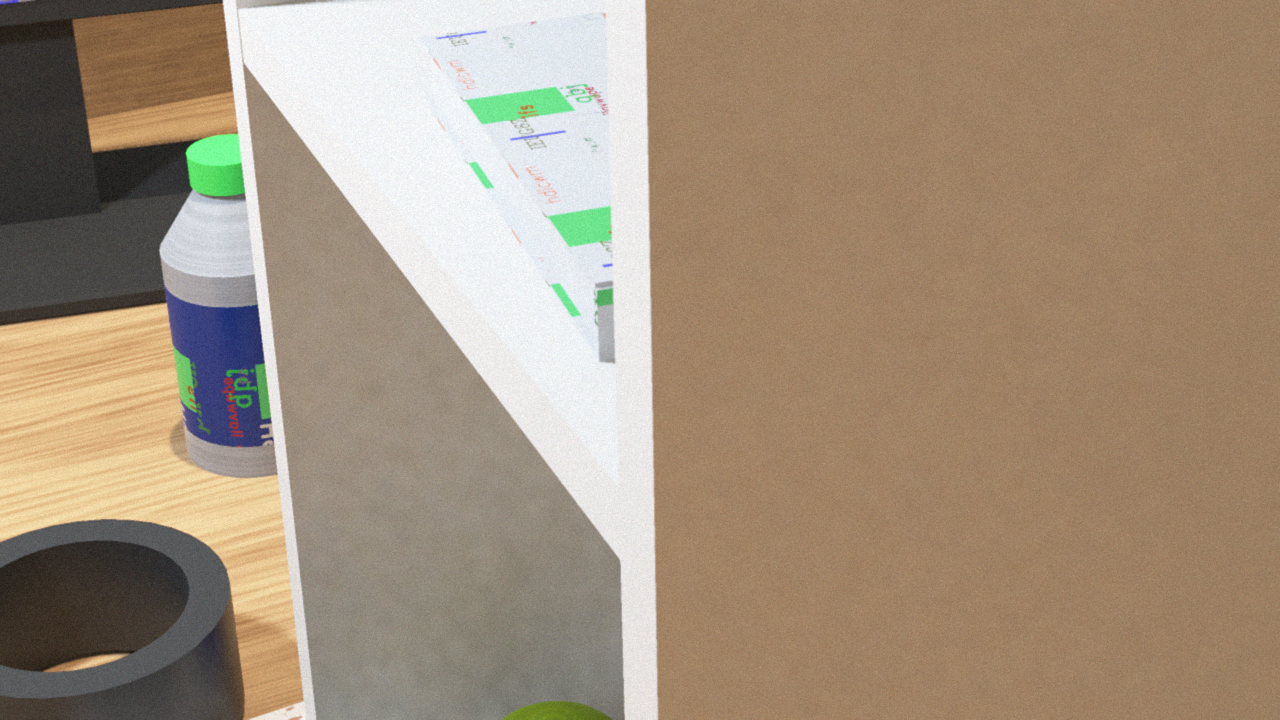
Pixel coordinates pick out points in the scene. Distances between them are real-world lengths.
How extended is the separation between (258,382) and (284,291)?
280 millimetres

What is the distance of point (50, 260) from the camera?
106.9 centimetres

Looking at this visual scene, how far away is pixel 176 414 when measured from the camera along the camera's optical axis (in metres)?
0.959

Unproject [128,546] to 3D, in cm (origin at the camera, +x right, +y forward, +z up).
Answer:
(-18.1, 78.5, -6.6)

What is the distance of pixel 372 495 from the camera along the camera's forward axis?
66.1 cm

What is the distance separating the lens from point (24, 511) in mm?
894

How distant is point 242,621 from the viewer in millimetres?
826

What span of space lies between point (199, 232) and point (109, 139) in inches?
14.77

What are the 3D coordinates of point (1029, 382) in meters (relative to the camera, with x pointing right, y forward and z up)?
(0.066, 0.378, -0.004)

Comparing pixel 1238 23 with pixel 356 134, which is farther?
pixel 356 134

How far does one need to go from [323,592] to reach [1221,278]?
356 mm

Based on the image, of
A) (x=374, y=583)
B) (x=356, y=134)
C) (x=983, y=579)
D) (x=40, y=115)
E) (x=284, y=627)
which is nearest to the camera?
(x=983, y=579)

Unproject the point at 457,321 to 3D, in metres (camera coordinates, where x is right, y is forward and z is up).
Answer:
(-0.036, 0.444, 0.008)

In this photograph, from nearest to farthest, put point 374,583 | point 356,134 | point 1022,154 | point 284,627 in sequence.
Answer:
point 1022,154 < point 356,134 < point 374,583 < point 284,627

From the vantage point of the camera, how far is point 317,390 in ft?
2.091

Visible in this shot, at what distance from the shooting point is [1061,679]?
1.361 feet

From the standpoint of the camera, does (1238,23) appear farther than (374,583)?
No

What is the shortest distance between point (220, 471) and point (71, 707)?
215 millimetres

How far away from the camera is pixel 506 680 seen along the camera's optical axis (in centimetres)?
71.4

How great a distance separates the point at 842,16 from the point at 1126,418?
10.3 centimetres

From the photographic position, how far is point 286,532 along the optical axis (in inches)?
26.36

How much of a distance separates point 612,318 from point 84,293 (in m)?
0.681

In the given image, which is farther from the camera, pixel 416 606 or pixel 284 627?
pixel 284 627
